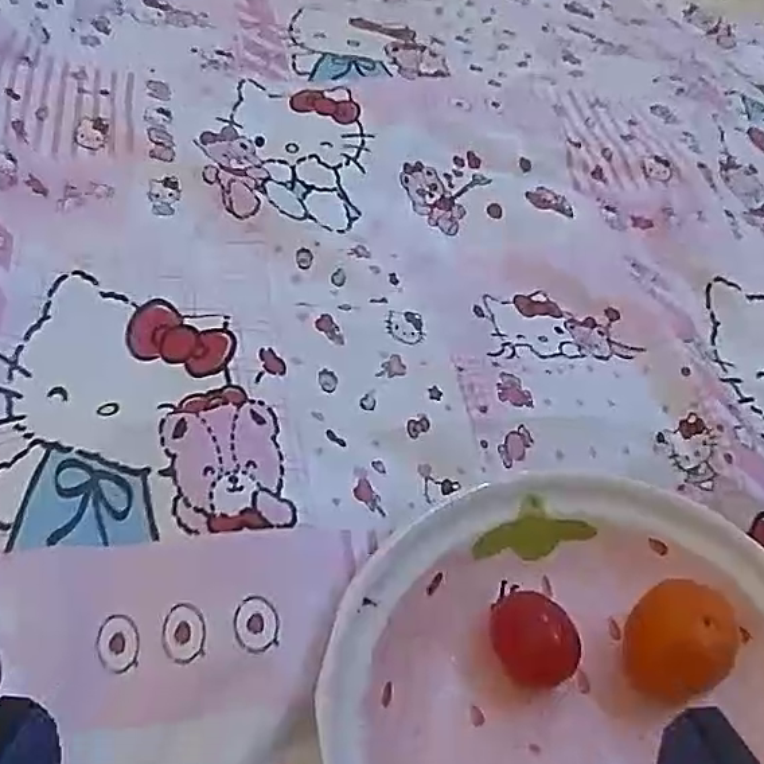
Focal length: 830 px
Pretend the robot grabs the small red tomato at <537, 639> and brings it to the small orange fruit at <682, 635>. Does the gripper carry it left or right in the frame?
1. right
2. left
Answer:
1.
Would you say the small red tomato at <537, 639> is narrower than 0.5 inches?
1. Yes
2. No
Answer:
2.
